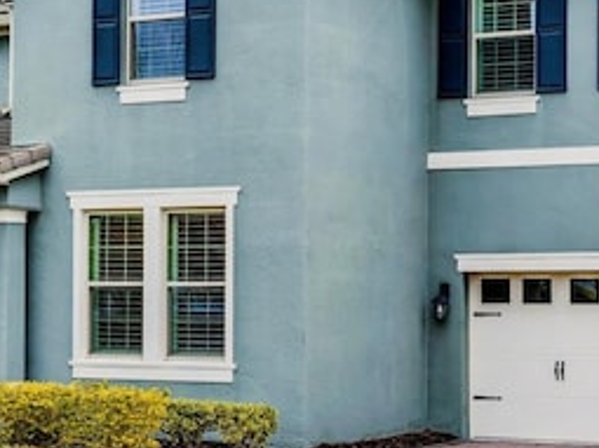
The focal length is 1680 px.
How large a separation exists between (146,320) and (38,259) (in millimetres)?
1757

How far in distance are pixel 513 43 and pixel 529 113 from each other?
0.97 metres

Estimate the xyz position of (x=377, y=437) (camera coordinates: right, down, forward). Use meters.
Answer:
(0.94, 2.57, 20.34)

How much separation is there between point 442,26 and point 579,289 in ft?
12.5

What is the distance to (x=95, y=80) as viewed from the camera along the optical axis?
67.5 ft

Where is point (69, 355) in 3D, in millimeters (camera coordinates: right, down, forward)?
(-2772, 1583, 20474)

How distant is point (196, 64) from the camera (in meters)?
19.9

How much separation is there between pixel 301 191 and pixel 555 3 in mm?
4286

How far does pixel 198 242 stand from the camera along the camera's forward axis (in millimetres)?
19910

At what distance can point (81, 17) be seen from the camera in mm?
20752

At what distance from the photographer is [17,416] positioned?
1657 centimetres

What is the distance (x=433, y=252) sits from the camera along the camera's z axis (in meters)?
21.6

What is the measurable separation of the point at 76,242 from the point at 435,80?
5.03 metres

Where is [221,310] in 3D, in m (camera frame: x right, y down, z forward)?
(-0.90, 1.01, 19.69)

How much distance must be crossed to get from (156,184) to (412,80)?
358 cm

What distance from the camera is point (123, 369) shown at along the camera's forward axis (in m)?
20.1

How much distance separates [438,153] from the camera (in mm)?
21522

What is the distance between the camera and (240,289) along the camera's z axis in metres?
19.5
